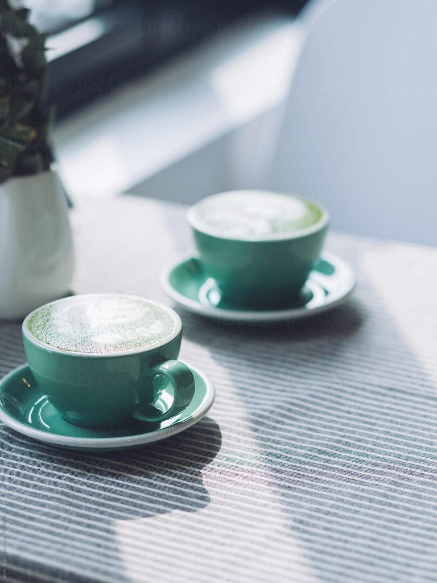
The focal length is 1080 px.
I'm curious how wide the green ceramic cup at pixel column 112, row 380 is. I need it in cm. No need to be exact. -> ~10 centimetres.
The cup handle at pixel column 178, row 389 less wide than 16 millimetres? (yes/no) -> No.
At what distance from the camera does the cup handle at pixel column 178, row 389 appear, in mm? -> ~645 millimetres.
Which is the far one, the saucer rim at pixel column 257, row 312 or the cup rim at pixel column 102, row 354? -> The saucer rim.
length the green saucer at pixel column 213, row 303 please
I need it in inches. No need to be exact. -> ~6 inches.
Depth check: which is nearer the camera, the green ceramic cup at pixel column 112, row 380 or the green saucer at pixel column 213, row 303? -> The green ceramic cup.
